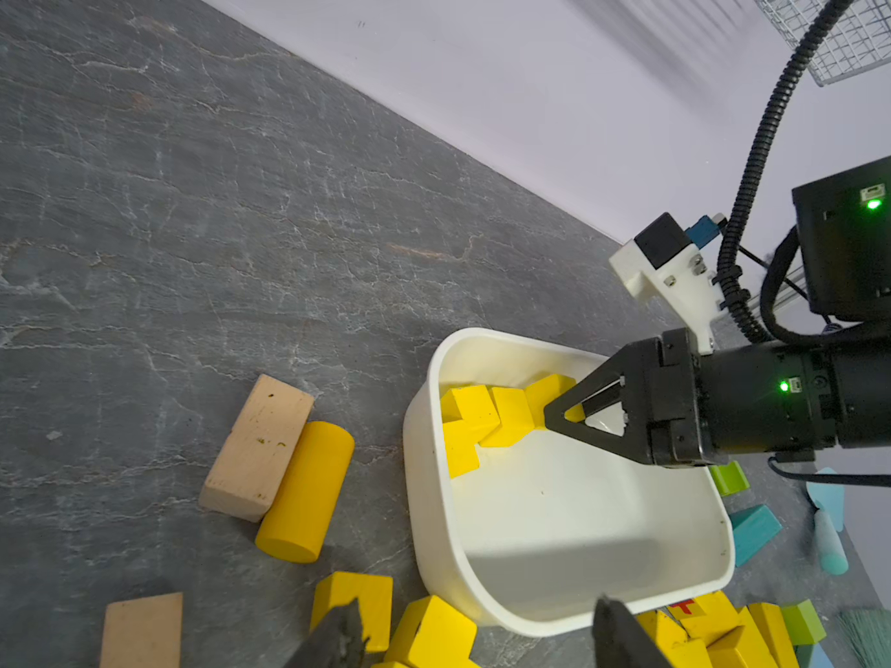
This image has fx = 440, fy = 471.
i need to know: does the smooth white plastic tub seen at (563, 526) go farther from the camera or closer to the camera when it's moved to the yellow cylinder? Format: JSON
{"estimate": "closer"}
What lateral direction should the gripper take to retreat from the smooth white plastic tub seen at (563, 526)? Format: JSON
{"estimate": "left"}
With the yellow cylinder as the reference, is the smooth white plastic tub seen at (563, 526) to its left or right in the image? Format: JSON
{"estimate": "right"}
